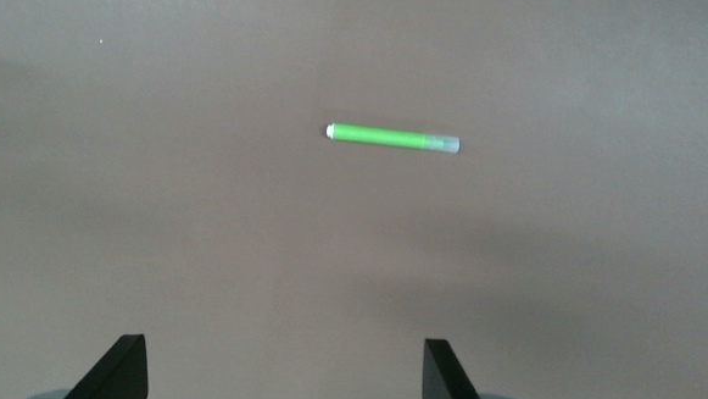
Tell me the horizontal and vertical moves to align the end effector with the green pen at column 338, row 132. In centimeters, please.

right by 3.1, up by 6.8

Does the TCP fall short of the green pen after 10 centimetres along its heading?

yes

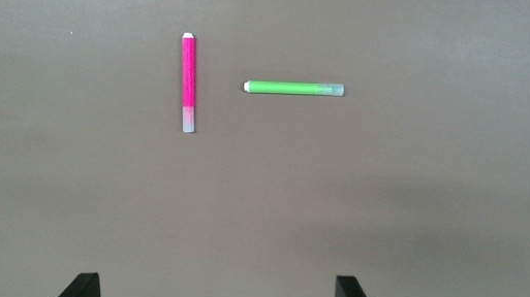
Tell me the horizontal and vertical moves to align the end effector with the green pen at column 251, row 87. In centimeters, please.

right by 1.9, up by 8.8

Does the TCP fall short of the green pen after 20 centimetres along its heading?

yes

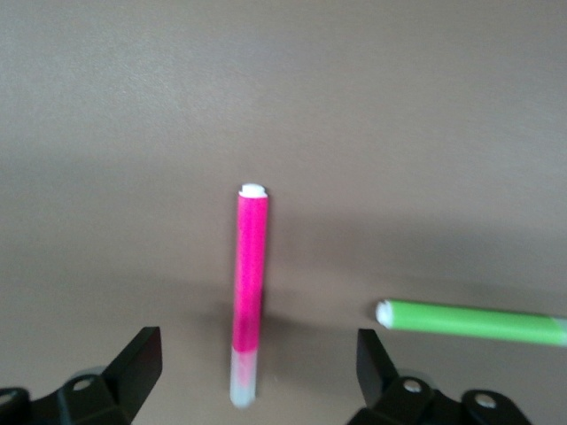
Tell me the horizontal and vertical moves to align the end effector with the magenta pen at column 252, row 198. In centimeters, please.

left by 0.7, up by 6.5

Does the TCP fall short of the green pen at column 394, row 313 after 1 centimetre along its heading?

yes

